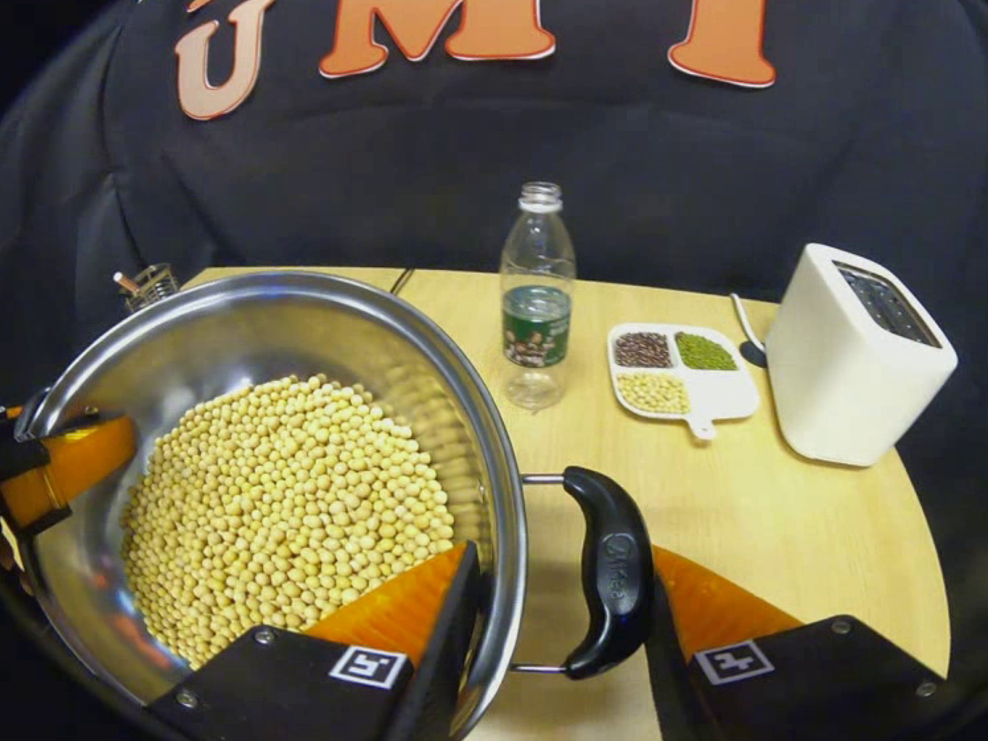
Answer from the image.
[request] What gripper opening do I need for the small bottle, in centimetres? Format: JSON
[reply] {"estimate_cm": 5.2}
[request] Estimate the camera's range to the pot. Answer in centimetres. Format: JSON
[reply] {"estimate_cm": 19.0}
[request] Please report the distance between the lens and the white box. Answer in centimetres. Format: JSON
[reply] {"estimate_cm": 26.6}
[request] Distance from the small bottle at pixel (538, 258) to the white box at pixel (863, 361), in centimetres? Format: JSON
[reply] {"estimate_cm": 26.6}
